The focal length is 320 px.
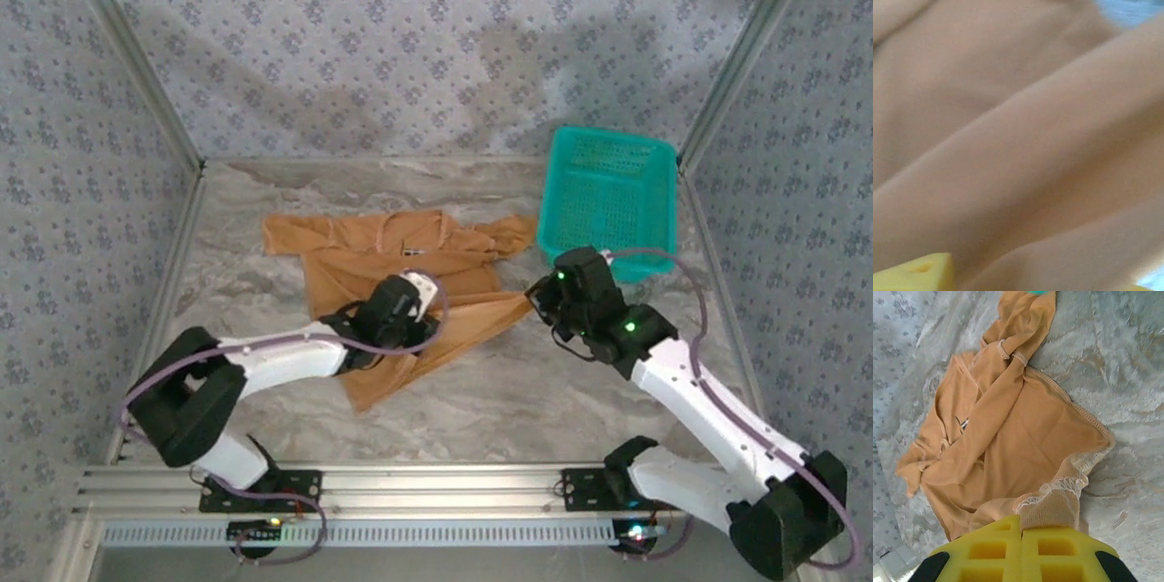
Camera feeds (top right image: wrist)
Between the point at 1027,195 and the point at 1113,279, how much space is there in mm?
77

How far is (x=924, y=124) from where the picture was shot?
170 millimetres

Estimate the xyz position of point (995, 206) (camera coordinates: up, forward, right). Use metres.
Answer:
(-0.028, 0.146, -0.010)

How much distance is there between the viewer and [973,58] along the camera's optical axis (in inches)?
7.41

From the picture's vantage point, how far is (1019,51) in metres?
0.195

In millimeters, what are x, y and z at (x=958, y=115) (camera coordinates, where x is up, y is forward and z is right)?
(16, 175, -33)

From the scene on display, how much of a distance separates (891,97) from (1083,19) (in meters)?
0.128

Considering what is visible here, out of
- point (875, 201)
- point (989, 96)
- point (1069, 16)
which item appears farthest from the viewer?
point (1069, 16)

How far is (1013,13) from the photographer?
0.204m

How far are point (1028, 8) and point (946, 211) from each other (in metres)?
0.139

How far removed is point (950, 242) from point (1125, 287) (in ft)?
0.301

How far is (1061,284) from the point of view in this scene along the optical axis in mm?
71

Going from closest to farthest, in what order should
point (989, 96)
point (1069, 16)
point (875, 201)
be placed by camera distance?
point (875, 201)
point (989, 96)
point (1069, 16)

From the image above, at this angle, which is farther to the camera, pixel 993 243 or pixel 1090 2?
pixel 1090 2

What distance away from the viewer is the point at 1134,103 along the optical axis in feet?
0.468

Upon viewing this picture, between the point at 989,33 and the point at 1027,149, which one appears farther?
the point at 989,33

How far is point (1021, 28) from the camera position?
7.89 inches

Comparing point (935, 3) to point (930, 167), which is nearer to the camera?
point (930, 167)

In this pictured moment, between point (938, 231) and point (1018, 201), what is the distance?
3.8cm

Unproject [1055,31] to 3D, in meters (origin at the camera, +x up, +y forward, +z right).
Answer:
(0.070, 0.203, 0.022)

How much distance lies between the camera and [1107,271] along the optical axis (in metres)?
0.073

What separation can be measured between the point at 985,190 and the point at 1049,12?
126 mm

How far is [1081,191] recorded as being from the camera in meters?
0.147
